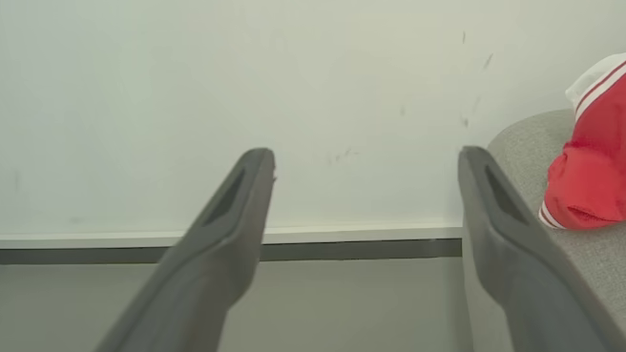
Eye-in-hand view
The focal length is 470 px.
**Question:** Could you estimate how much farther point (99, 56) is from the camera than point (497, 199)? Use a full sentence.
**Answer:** Taking point (497, 199) as the reference, point (99, 56) is farther away by 62.9 centimetres.

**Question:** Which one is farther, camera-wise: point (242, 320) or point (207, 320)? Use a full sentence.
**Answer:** When point (242, 320) and point (207, 320) are compared by camera distance, the farther is point (242, 320).

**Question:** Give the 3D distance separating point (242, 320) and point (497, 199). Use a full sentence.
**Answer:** From point (242, 320) to point (497, 199) it is 72.6 centimetres.

